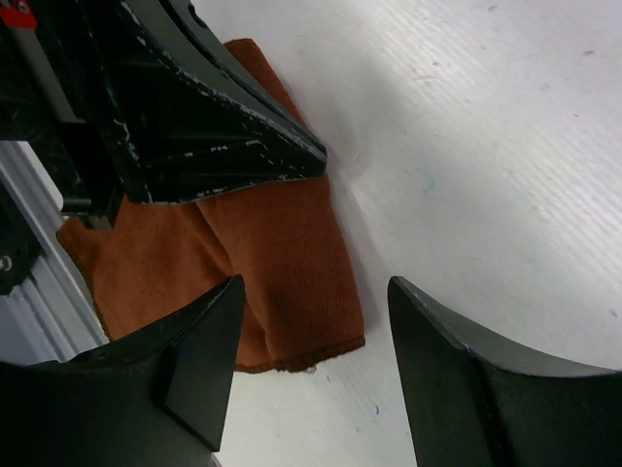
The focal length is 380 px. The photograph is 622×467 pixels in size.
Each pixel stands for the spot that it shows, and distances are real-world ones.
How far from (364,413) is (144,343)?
0.548 ft

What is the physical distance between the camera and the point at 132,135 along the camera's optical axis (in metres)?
0.139

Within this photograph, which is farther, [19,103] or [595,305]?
[595,305]

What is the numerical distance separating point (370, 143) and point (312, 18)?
77 mm

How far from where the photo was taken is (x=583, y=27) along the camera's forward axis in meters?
0.160

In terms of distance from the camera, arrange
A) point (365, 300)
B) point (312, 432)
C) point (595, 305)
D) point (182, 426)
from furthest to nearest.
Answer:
point (312, 432), point (365, 300), point (595, 305), point (182, 426)

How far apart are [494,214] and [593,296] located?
55mm

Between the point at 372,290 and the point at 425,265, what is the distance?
32 millimetres

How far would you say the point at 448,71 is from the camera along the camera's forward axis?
0.183m

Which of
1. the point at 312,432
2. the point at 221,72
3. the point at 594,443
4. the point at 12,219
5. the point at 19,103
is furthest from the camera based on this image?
the point at 12,219

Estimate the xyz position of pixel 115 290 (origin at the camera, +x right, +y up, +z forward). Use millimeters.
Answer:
(-143, -36, 267)

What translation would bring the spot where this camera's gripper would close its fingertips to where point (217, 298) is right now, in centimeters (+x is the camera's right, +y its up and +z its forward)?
(-2.9, 0.0, -3.4)

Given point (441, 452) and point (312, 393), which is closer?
point (441, 452)

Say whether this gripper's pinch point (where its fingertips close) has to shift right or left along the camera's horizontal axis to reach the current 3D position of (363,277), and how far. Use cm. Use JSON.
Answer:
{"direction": "right", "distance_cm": 2.6}

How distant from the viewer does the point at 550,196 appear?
0.170 metres

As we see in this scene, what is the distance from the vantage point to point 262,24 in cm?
22.0

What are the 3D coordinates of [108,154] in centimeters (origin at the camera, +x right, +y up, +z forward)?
(-8.1, 3.3, 14.6)

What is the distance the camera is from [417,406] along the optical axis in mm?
107

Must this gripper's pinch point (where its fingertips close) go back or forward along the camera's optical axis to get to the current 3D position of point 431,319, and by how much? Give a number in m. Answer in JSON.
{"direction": "back", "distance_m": 0.049}

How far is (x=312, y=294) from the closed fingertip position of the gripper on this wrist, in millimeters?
38

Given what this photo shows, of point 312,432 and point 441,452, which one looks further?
point 312,432

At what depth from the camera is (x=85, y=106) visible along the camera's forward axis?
0.386 ft

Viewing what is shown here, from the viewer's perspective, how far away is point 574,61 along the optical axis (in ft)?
0.533

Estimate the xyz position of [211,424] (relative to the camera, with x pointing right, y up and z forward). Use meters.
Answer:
(-0.030, -0.051, 0.105)

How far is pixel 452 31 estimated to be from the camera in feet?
0.592

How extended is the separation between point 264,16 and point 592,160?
0.186m

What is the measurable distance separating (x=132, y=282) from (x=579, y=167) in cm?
26.5
